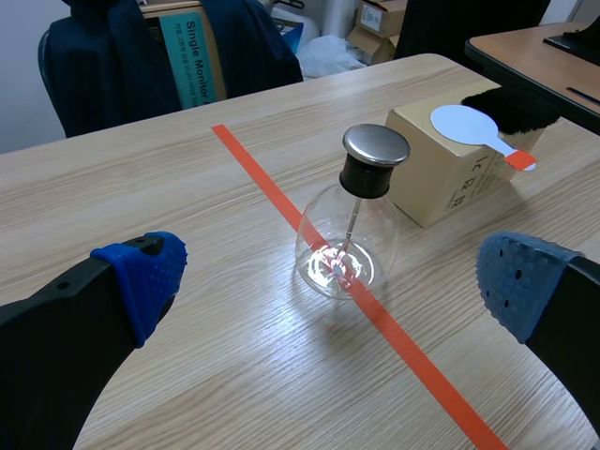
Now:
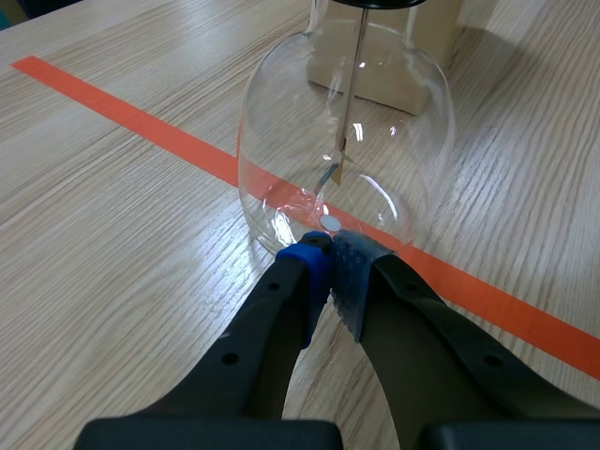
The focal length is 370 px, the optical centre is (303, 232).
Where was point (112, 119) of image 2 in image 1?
[251, 176]
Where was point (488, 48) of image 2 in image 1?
[503, 196]
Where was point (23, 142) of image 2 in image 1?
[206, 176]
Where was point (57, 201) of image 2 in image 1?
[213, 213]
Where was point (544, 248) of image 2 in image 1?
[449, 327]
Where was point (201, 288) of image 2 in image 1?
[263, 278]
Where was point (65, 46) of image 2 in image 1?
[241, 122]
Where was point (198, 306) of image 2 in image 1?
[259, 285]
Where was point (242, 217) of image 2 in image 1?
[295, 252]
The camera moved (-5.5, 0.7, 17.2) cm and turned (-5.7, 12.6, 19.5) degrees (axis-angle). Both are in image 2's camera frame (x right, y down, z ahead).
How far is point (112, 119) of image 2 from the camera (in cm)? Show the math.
Match in image 1: (251, 176)
Lens distortion: small
With the camera's turn undone = (251, 176) rotated by (5.7, -12.6, -19.5) degrees = (140, 170)
Parallax in y = 170 - 119 = 51 px
Pixels from centre = 170 - 232 = -62 px
Depth = (focal length * move down - pixels from centre * move ahead) / parallax = (370 * 0.7 - (-62) * 17.2) / 51 = (259 - (-1066.4)) / 51 = 1325.4 / 51 = 26.0 cm
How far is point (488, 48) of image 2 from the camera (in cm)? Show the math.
Match in image 1: (503, 196)
Lens distortion: small
With the camera's turn undone = (503, 196) rotated by (5.7, -12.6, -19.5) degrees = (385, 115)
Parallax in x = 385 - 488 = -103 px
Pixels from centre = 385 - 303 = 82 px
Depth = (focal length * move right - pixels from centre * move ahead) / parallax = (370 * (-5.5) - 82 * 17.2) / (-103) = (-2035 - 1410.4) / (-103) = -3445.4 / (-103) = 33.5 cm
